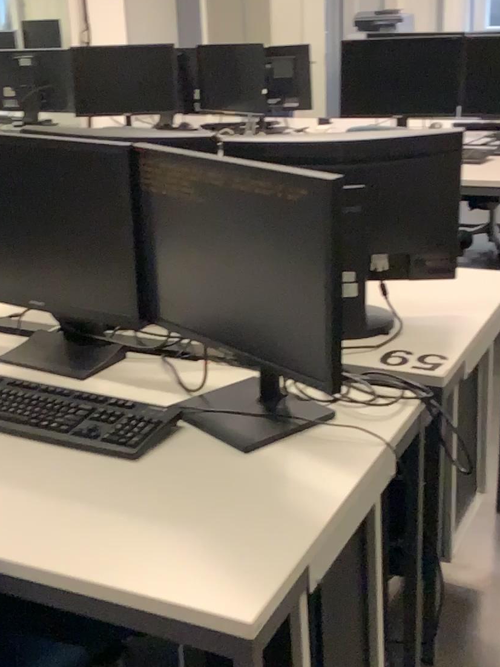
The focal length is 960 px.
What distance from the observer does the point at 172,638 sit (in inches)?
51.4

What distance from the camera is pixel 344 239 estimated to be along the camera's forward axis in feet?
7.39

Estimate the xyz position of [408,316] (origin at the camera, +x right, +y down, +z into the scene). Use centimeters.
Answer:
(38, -4, 230)

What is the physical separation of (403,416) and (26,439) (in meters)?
0.70

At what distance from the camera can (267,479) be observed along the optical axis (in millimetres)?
1589

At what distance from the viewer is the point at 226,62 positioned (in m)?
4.92

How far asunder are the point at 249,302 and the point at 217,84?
3479 millimetres

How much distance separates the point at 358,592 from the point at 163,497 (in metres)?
0.70

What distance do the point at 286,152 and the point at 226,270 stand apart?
427 millimetres

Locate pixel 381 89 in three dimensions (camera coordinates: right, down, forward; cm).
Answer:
(63, -117, 464)

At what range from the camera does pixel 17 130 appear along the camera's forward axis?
201 cm

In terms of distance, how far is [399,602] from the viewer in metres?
2.30

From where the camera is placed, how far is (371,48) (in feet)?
15.2

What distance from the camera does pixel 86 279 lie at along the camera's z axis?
2002 millimetres

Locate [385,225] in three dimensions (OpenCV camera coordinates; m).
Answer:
(0.32, -0.25, 2.25)

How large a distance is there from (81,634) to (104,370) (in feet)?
1.81

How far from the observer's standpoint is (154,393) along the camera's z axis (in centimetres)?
194
